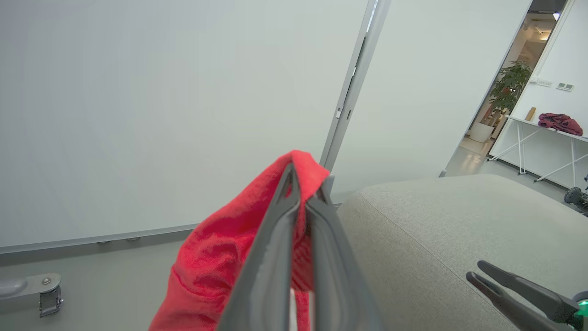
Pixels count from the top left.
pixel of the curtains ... not visible
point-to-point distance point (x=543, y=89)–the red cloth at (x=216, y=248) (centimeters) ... 472.5
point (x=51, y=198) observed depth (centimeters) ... 47.4
